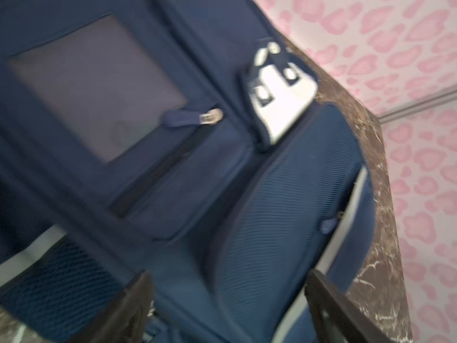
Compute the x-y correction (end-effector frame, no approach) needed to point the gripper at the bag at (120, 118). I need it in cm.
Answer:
left by 7.8 centimeters, up by 5.7 centimeters
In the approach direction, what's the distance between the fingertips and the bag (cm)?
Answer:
around 8.3 centimeters
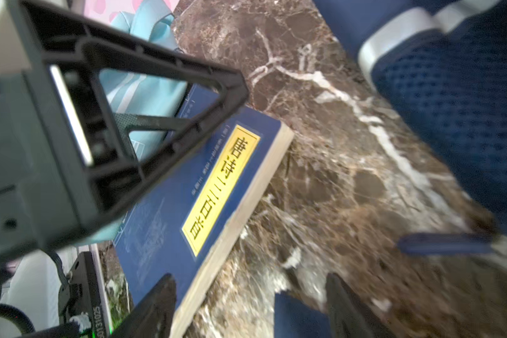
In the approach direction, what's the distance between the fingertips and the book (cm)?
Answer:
around 6.1 centimeters
